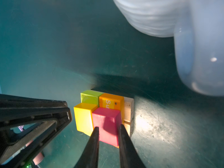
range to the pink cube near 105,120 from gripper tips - 1 cm
